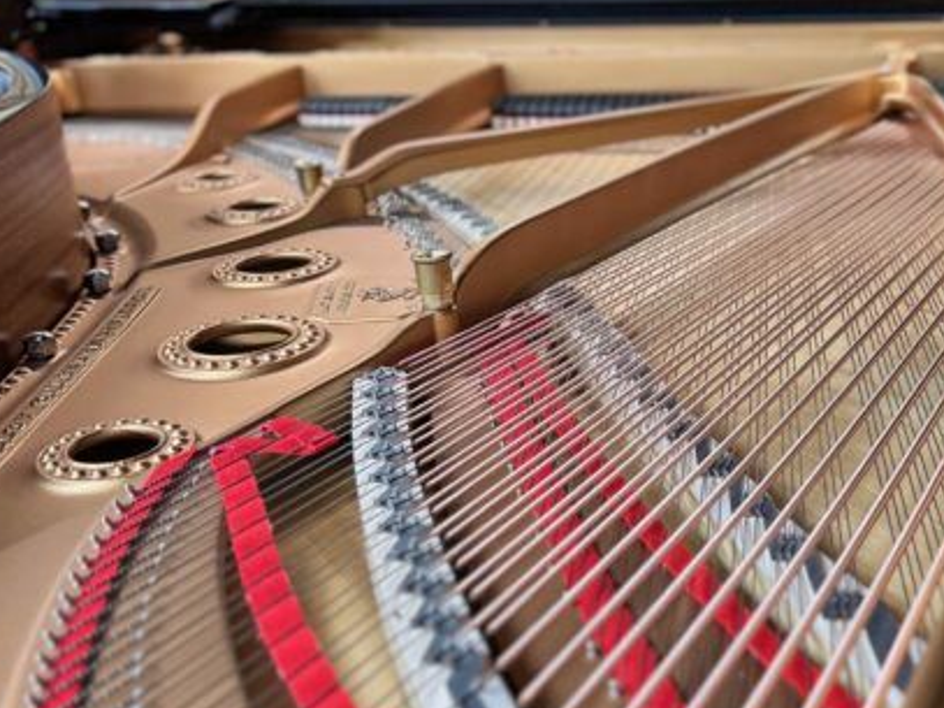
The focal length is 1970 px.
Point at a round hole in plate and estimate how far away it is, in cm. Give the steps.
Location: (242, 344)
Opposite edges: (158, 358), (328, 335)
Span in the image = sqrt((328 - 158)^2 + (358 - 335)^2) = 172 px
Physical span ≈ 11.0 cm
Distance from the camera = focal length * physical span / span in the image = 1970 * 11.0 / 172 = 126.0 cm
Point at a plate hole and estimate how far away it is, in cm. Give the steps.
Location: (237, 340)
Opposite edges: (186, 344), (295, 333)
Span in the image = sqrt((295 - 186)^2 + (344 - 333)^2) = 110 px
Physical span ≈ 7.2 cm
Distance from the camera = focal length * physical span / span in the image = 1970 * 7.2 / 110 = 128.9 cm
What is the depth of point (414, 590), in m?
0.971
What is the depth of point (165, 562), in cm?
100.7
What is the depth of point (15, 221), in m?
1.263
